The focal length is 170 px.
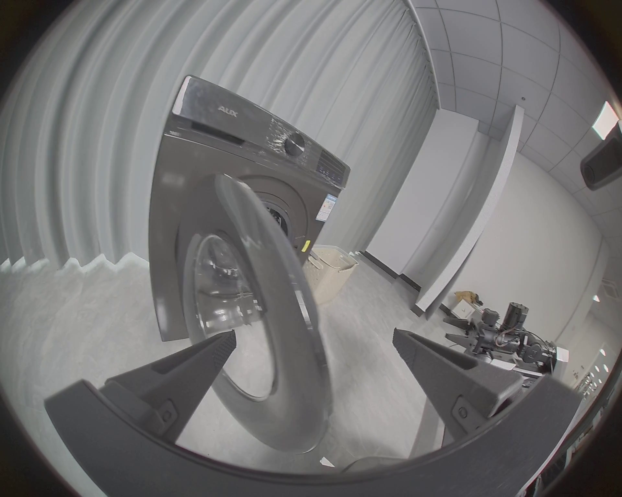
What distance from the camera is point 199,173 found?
306mm

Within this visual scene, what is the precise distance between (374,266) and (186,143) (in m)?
2.716

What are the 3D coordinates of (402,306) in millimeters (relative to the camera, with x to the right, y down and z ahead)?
(1066, 672, 1729)

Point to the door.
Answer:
(279, 310)

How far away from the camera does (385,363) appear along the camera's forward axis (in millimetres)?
882

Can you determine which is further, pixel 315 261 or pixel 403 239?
pixel 403 239

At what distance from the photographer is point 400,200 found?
2.405 meters

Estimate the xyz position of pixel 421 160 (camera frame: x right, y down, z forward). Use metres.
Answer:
(1.741, -1.364, 2.139)

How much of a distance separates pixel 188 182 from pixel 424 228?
2.839 m

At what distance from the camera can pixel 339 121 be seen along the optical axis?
3.349ft

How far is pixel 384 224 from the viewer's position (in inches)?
102.42

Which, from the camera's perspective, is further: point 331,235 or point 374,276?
point 374,276

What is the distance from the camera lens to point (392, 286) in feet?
7.031

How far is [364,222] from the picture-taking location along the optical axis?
2.209 meters

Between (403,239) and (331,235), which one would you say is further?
(403,239)

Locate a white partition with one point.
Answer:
(466, 221)

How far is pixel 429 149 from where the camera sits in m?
2.040

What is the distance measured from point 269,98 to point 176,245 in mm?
834

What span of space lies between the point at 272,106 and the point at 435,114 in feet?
9.420
